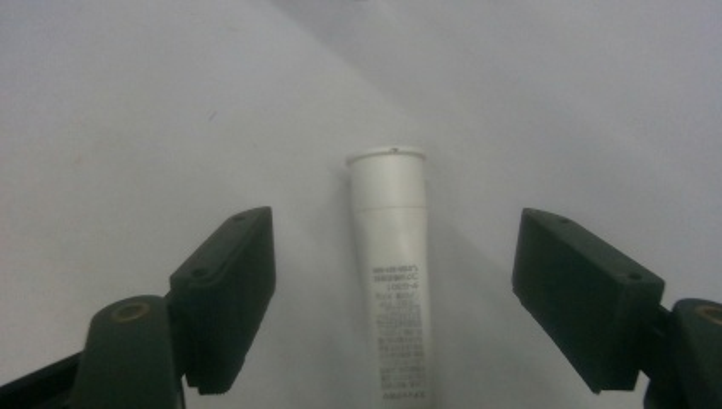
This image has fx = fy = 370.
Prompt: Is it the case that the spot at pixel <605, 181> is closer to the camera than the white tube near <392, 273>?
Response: nope

